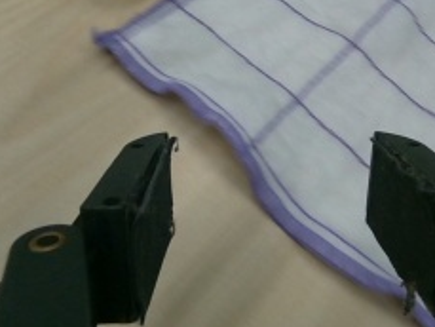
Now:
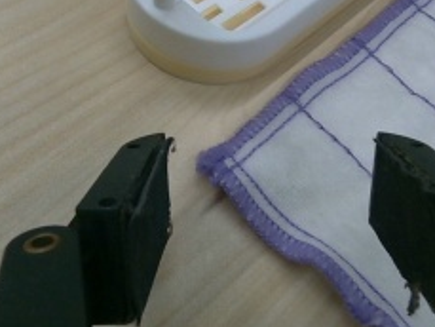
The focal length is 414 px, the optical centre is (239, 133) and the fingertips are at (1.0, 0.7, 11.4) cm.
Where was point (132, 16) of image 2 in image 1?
out of view
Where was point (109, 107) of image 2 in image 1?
[30, 12]
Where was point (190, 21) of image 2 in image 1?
out of view
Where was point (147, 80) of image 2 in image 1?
out of view
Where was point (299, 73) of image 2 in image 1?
out of view
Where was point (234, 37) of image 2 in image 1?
out of view
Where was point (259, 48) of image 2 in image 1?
out of view
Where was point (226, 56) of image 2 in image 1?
out of view
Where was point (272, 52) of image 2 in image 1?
out of view
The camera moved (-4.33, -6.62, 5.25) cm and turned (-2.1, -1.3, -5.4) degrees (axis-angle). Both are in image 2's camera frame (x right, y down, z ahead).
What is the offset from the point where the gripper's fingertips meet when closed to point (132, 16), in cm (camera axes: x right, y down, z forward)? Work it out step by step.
Match in image 1: out of view, so can't triangulate
Estimated depth ≈ 15.0 cm
Right of the camera = (x − centre x) × depth ÷ focal length = (132 − 239) × 15.0 ÷ 414 = -3.9 cm
Down from the camera = (y − centre y) × depth ÷ focal length = (16 − 133) × 15.0 ÷ 414 = -4.2 cm
Offset = (right, down, depth) − fingertips = (-3.9, -4.2, 15.0) − (1.0, 0.7, 11.4) = (-4.9, -4.9, 3.6) cm
Between the fingers? no
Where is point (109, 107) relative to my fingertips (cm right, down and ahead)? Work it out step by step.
Match in image 1: (30, 12)
Lens distortion: small
Corrected for the turn = (30, 12) rotated by (2.1, 1.3, 5.4) degrees = (52, -22)
Parallax in y = -22 − 107 = -129 px
Pixels from centre = -22 − 133 = -155 px
Depth = (focal length × move down − pixels from centre × move ahead) ÷ parallax = (414 × (-6.62) − (-155) × 5.25) ÷ (-129) = (-2740.68 − (-813.75)) ÷ (-129) = -1926.93 ÷ (-129) = 14.9 cm
Right of the camera = (x − centre x) × depth ÷ focal length = (109 − 239) × 14.9 ÷ 414 = -4.7 cm
Down from the camera = (y − centre y) × depth ÷ focal length = (107 − 133) × 14.9 ÷ 414 = -0.9 cm
Offset = (right, down, depth) − fingertips = (-4.7, -0.9, 14.9) − (1.0, 0.7, 11.4) = (-5.7, -1.6, 3.5) cm
Between the fingers? no
